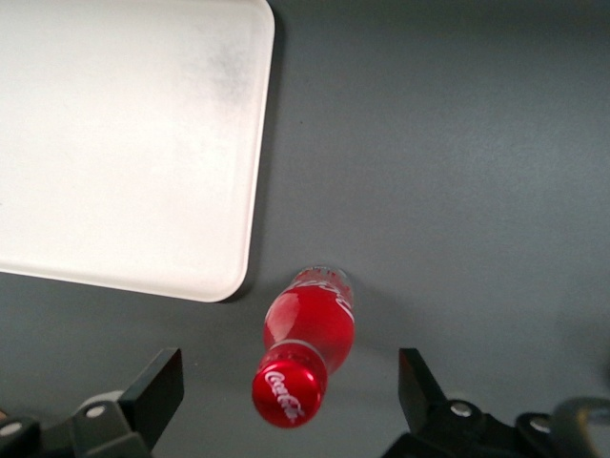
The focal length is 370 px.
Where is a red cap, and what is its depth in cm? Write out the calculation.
Pixel: (289, 384)
Edge pixels: (273, 423), (305, 347)
Apparent size = sqrt((305 - 273)**2 + (423 - 347)**2) = 82 px
Actual size ~ 3.0 cm
Depth = focal length * actual size / apparent size = 370 * 3.0 / 82 = 13.5 cm
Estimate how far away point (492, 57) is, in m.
0.304
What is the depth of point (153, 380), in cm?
11.6
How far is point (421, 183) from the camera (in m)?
0.311
